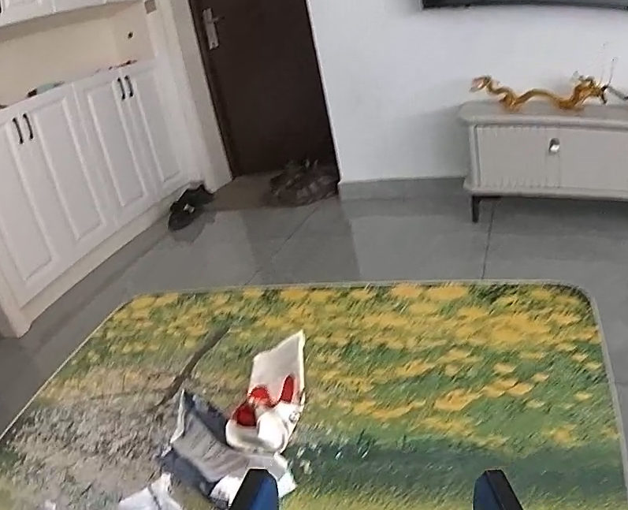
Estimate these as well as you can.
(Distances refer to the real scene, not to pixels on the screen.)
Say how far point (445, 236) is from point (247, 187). 1.46 meters
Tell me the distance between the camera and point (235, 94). 2.87 meters
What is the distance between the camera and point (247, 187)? 2.82 meters
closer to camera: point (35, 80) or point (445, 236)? point (445, 236)
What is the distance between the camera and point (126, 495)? 0.33 meters
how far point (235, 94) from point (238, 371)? 2.70 meters
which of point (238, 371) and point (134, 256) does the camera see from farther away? point (134, 256)
